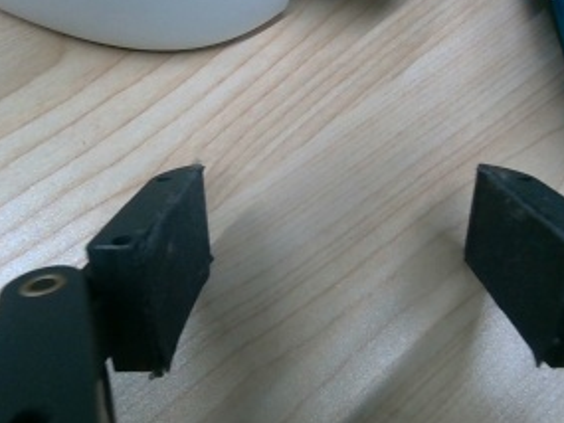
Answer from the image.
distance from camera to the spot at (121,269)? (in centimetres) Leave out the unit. 6.5
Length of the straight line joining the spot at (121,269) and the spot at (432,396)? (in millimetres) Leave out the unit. 68
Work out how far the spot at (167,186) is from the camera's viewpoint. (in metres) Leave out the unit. 0.084
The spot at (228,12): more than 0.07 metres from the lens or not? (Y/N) Y.
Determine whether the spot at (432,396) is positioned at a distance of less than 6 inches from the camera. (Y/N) Y.
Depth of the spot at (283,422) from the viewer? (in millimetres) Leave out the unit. 89
